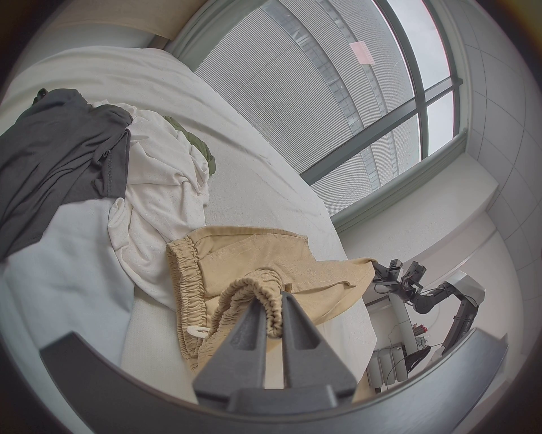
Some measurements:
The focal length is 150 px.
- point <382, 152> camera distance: 1266 mm
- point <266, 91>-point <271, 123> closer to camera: point <266, 91>
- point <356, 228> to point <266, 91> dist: 1984 mm
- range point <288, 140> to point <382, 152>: 1052 mm
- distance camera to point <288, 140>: 1215 mm
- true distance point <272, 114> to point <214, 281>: 1250 mm
